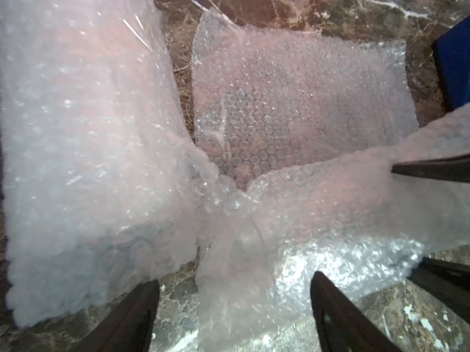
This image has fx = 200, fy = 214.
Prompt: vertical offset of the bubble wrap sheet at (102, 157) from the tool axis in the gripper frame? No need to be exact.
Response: 2 in up

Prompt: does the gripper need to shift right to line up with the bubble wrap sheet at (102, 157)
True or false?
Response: false

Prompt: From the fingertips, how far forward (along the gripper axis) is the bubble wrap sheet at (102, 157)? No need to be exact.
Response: ~1 in

